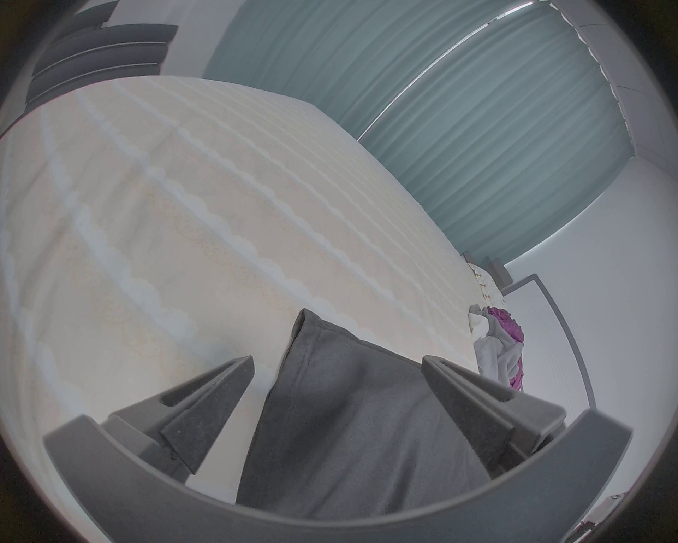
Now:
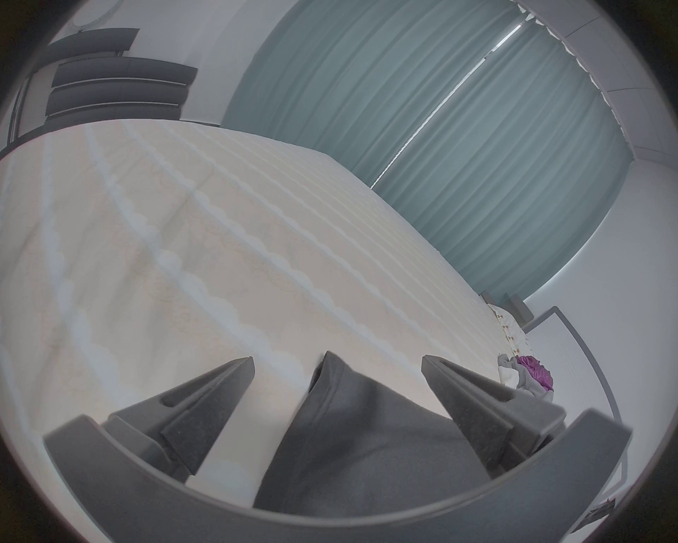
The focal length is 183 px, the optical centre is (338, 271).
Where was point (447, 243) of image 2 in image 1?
[432, 200]
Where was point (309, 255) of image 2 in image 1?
[276, 176]
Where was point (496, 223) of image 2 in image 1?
[483, 185]
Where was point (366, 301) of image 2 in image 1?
[326, 218]
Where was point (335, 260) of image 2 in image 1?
[301, 184]
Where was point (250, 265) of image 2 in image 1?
[221, 177]
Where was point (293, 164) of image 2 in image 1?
[273, 109]
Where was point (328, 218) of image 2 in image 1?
[301, 154]
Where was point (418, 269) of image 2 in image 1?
[392, 211]
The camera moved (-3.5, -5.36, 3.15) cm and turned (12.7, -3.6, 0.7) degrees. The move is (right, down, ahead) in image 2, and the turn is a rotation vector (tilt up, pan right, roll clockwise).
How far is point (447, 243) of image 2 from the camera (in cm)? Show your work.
Match in image 1: (432, 200)
Lens distortion: too large to triangulate
Depth ~ 130.4 cm
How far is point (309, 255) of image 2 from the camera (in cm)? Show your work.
Match in image 1: (276, 176)
Lens distortion: too large to triangulate
Depth ~ 21.6 cm
